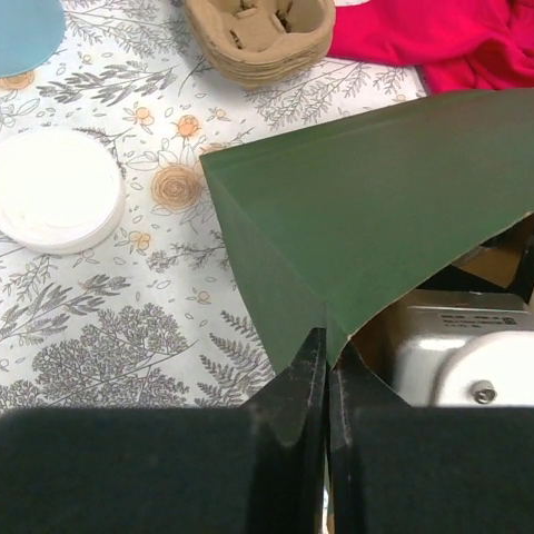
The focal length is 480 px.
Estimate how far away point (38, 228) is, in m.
0.338
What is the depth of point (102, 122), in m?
0.393
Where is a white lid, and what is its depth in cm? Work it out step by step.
Location: (52, 194)
Edges: (52, 128), (52, 253)
Apparent span = 253 − 128 = 125 px
Physical span ≈ 9.3 cm
Depth = focal length × physical span ÷ apparent span = 480 × 9.3 ÷ 125 = 35.7 cm
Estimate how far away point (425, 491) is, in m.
0.031
